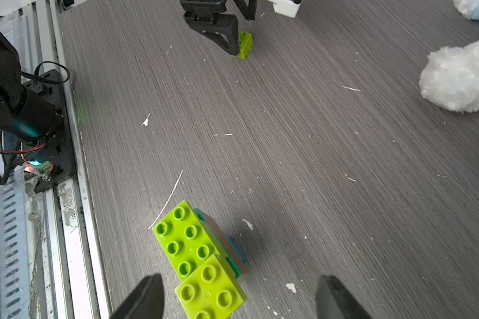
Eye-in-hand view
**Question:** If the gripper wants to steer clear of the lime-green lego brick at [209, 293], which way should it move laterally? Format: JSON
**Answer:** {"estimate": "right"}

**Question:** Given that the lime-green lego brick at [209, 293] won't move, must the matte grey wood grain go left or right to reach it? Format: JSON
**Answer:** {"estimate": "left"}

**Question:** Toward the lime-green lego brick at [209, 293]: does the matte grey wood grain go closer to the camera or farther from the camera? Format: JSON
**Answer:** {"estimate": "closer"}

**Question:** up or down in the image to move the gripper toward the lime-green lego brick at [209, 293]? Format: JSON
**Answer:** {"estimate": "down"}

